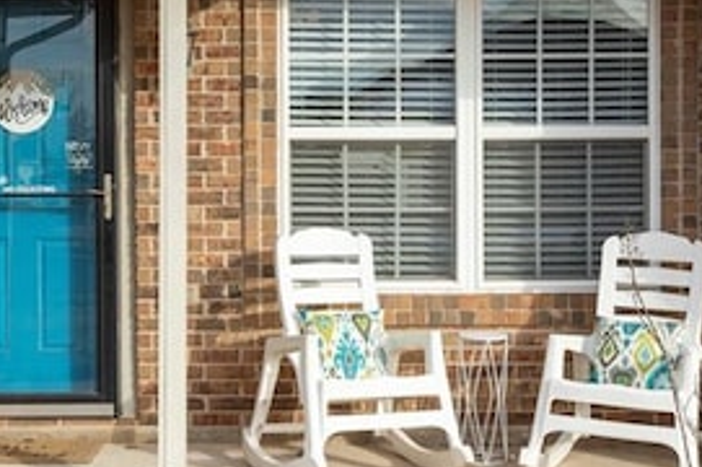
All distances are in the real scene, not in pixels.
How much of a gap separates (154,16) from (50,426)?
2.04m

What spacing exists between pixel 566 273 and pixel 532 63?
103 cm

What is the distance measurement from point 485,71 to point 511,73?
0.13 m

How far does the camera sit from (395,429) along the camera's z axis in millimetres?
5291

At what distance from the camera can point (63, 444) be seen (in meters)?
5.64

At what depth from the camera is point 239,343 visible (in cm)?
583

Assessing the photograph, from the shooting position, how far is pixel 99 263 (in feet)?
19.3

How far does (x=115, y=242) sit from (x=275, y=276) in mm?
810

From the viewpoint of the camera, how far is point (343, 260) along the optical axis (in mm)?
5707

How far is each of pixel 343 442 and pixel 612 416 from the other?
4.23 feet

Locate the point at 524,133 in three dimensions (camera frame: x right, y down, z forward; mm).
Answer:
(833, -484, 5914)

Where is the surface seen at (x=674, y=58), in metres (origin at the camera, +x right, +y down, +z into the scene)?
(1.54, -0.84, 5.87)

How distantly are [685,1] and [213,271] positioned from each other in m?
2.59

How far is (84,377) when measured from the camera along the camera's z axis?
5925mm

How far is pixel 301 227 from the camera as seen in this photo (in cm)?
595

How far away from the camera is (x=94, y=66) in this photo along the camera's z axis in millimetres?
5831

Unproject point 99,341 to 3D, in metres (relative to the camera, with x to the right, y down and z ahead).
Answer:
(-1.22, 0.52, 5.89)

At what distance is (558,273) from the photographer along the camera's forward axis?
19.6 feet
